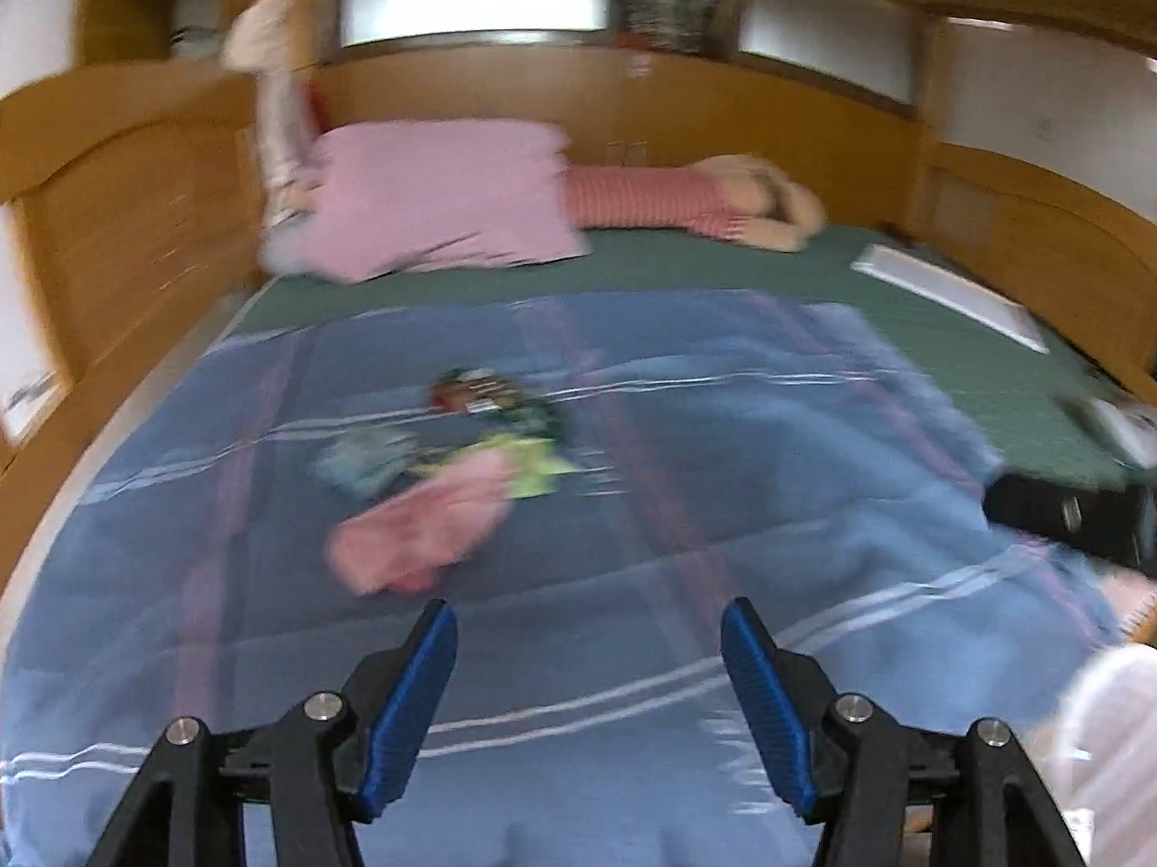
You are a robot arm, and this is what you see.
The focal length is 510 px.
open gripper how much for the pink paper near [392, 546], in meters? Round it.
0.05
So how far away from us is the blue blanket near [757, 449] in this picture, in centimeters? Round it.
44
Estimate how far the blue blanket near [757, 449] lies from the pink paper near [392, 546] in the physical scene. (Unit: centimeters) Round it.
31
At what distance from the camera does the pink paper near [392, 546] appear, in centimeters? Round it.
30
